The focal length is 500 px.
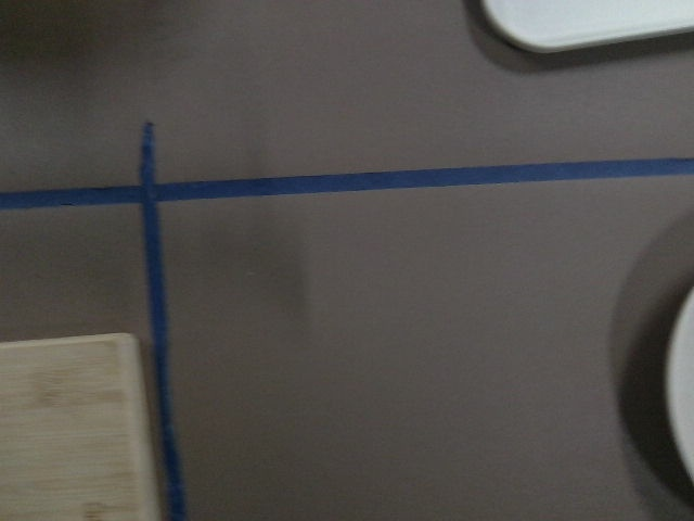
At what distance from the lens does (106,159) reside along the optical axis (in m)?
0.287

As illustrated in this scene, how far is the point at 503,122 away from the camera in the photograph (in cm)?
28.8

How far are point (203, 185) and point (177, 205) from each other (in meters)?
0.019

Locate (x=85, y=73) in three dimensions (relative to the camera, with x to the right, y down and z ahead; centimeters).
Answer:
(-15.0, -10.9, 28.8)

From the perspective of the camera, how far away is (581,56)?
29.0 cm

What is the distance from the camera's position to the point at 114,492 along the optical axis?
0.268 meters

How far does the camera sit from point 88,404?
0.268 meters

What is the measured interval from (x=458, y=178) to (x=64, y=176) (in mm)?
224

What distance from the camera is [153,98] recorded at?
0.944ft

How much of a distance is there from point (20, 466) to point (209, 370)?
0.361ft

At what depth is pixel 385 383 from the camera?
0.930ft

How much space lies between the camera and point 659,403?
0.282 m

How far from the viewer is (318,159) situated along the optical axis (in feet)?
0.942

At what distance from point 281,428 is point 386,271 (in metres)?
0.105

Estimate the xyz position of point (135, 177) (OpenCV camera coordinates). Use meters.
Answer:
(-0.121, -0.049, 0.286)

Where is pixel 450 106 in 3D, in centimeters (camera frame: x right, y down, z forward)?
(5.9, -9.0, 28.9)

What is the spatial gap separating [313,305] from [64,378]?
0.454 ft

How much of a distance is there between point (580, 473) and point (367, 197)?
0.196 meters
